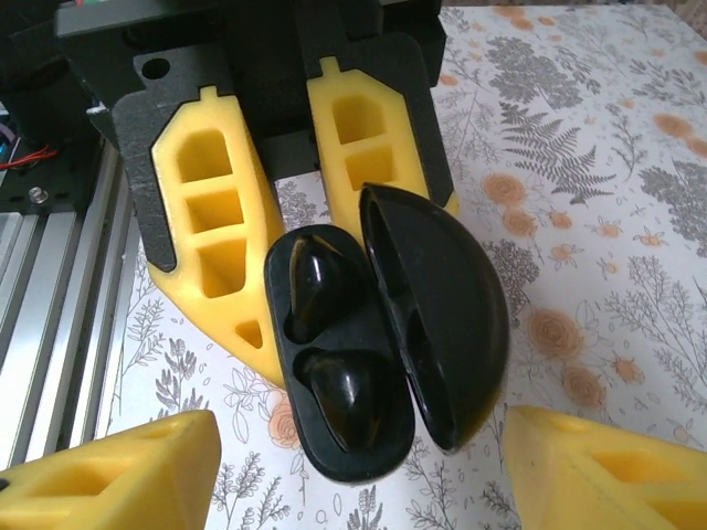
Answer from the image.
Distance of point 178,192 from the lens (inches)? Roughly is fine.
around 3 inches
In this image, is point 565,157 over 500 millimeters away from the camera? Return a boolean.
false
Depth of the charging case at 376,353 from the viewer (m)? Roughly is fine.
around 0.07 meters
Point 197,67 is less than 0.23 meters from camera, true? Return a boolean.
true
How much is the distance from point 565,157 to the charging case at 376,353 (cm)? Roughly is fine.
around 43 centimeters
